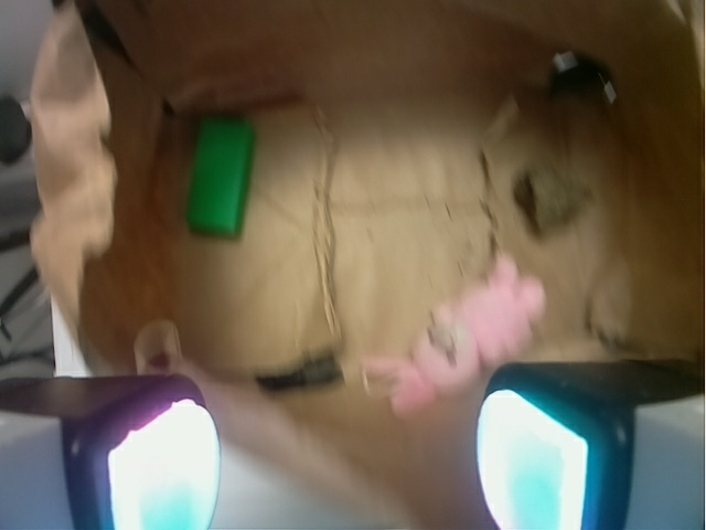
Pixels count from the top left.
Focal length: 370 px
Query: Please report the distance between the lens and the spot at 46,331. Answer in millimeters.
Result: 238 millimeters
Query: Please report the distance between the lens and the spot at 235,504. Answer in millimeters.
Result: 219 millimeters
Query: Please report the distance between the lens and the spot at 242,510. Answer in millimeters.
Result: 219 millimeters
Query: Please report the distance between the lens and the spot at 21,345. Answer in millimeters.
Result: 234 millimeters
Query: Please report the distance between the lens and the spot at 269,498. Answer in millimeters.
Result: 221 millimeters
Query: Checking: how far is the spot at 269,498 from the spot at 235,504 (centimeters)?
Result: 2.2 centimeters
